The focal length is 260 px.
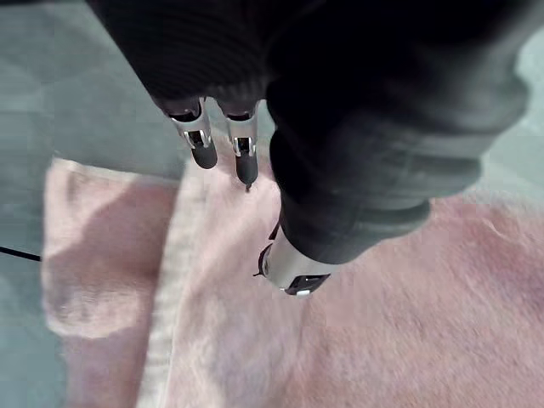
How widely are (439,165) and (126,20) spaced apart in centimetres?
8.2

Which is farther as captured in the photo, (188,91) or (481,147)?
(188,91)

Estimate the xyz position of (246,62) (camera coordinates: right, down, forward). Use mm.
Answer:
(-9, -42, 71)

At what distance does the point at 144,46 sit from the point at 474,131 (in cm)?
8.4

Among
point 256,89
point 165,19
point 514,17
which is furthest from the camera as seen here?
point 256,89

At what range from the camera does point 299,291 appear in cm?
9.7

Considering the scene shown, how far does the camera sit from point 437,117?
4.8 centimetres

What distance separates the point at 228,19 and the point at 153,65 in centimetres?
3.3

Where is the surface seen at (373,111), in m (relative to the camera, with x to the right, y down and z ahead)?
(0.018, -0.020, 0.049)

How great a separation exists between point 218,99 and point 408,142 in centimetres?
6.6

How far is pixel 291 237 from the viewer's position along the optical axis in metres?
0.077

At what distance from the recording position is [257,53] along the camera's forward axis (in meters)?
0.065

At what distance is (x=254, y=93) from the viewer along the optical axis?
3.29 inches

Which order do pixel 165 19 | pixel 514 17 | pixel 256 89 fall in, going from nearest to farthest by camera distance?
pixel 514 17 → pixel 165 19 → pixel 256 89

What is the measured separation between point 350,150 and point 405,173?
0.013 m

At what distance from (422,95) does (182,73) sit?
0.069 m

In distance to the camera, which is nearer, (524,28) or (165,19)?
(524,28)

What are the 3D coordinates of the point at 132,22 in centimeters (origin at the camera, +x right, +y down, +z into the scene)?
(-3.7, -4.8, 6.4)

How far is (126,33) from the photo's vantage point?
2.67 inches

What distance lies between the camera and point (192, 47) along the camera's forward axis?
0.228 ft

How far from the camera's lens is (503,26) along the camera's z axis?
0.131ft

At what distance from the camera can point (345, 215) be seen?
2.45 inches
